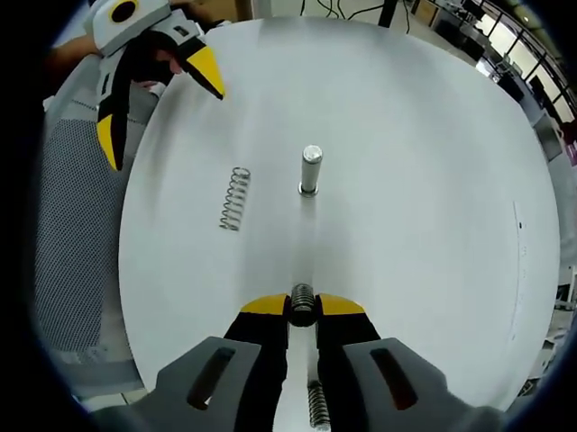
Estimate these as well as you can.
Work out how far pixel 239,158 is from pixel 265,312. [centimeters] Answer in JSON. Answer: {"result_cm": 13.5}
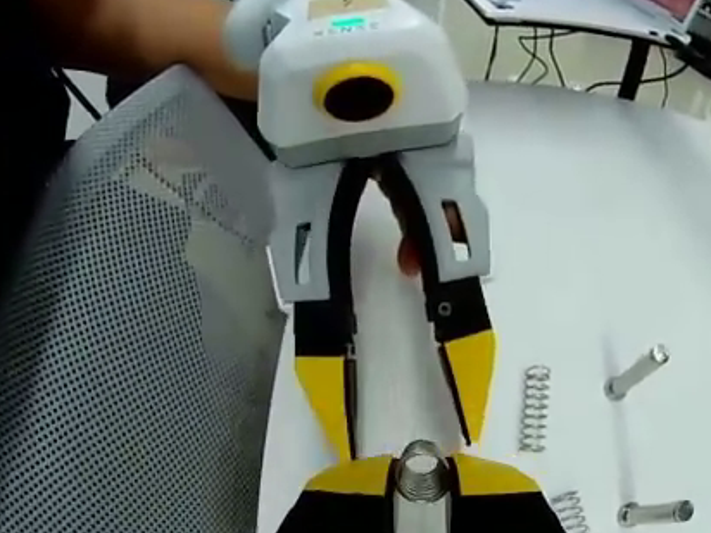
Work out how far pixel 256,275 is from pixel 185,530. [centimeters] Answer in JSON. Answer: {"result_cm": 18.4}
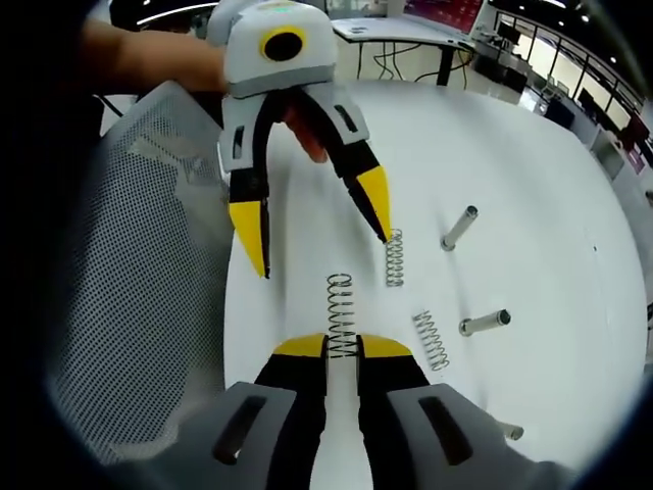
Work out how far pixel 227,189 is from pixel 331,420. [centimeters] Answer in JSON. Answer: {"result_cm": 27.3}
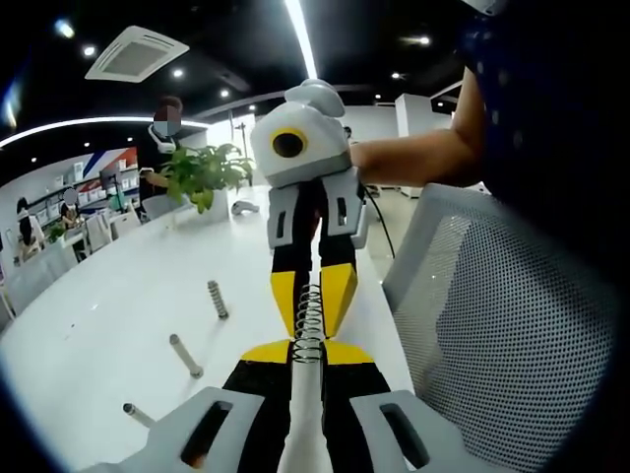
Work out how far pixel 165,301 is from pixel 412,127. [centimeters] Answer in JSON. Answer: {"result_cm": 501.7}
